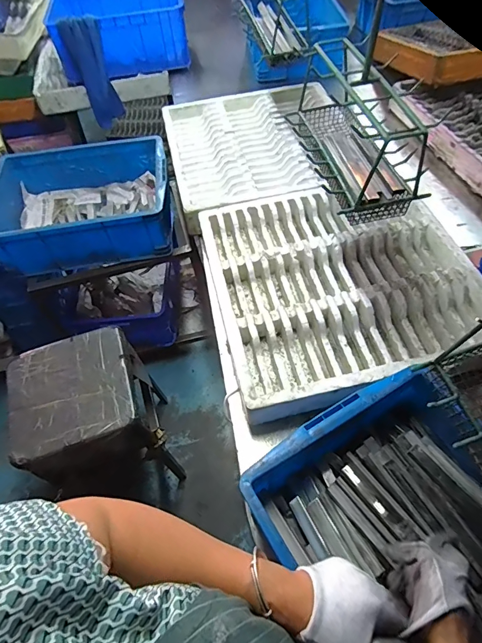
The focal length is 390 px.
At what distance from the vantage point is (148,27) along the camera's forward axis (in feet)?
4.665

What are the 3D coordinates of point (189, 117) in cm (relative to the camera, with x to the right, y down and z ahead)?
(-16.6, -65.9, 124.9)

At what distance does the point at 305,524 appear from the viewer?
55.6cm

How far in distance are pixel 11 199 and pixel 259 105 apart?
0.816 m

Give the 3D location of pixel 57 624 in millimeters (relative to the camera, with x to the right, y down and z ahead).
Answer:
(-92, 152, 194)

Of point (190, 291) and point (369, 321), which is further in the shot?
point (190, 291)

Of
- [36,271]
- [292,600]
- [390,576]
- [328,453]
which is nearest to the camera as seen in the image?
[292,600]

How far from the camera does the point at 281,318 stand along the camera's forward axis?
78.3 cm

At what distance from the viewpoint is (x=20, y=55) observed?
1.536 meters

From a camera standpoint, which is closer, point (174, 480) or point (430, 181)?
point (430, 181)

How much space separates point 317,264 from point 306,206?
18.0cm

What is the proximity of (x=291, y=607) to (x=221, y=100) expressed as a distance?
1.342 meters

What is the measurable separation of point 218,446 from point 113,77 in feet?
4.711

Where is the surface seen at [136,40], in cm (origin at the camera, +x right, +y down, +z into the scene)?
(-38.9, -104.3, 143.4)

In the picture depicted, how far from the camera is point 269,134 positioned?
115.9 centimetres

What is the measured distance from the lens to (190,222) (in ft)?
3.328

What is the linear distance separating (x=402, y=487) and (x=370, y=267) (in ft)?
1.577

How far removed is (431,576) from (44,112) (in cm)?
186.0

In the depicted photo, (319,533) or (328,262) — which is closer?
(319,533)

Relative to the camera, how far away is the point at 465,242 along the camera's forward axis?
987mm

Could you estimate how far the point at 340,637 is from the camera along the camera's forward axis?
12.93 inches

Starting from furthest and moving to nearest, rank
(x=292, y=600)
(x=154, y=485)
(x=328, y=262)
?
(x=154, y=485)
(x=328, y=262)
(x=292, y=600)

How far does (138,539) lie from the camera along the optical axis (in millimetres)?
353
